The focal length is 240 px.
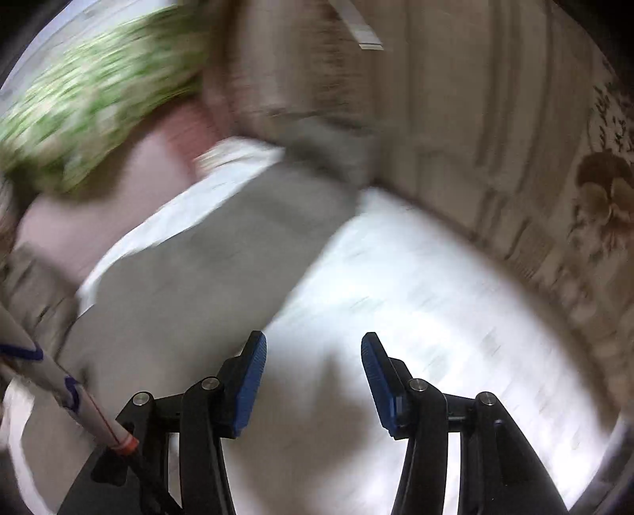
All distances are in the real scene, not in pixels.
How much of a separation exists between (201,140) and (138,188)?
0.144 m

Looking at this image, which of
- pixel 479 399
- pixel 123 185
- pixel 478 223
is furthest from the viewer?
pixel 123 185

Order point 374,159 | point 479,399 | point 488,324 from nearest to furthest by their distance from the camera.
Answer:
point 479,399, point 488,324, point 374,159

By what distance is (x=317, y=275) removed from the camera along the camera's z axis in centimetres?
20.4

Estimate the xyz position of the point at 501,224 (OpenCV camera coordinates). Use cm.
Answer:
(14.6, -3.8, 14.5)

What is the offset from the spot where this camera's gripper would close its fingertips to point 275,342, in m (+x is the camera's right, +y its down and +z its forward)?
(-0.030, 0.017, 0.052)

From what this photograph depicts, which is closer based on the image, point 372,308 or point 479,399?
point 479,399

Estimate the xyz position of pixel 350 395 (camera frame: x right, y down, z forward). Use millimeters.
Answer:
(26, 82, 149)

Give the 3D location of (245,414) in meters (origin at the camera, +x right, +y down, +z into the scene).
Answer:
(-0.024, 0.050, 0.073)

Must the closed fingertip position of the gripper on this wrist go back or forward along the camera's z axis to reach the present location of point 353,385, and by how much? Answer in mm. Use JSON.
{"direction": "forward", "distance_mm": 24}

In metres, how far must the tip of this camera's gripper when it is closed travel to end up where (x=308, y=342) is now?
0.050

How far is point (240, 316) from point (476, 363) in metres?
0.181

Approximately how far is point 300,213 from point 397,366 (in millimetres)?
172

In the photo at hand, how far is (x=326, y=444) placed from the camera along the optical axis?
0.134m

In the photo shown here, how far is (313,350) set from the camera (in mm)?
172

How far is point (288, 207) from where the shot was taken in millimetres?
227

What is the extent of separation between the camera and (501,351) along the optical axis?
0.132 metres

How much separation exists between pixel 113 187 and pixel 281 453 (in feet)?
1.473

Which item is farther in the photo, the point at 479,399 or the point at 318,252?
the point at 318,252

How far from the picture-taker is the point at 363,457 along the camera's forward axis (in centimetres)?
12.4

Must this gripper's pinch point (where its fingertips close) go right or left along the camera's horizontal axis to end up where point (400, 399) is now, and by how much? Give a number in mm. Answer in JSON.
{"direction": "right", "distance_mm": 28}

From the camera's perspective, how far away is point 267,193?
9.33 inches

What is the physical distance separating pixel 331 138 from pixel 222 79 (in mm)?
277

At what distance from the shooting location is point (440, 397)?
0.067 metres

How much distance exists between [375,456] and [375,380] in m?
0.083

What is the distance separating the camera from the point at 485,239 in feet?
0.560

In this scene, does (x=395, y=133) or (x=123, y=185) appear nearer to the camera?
(x=395, y=133)
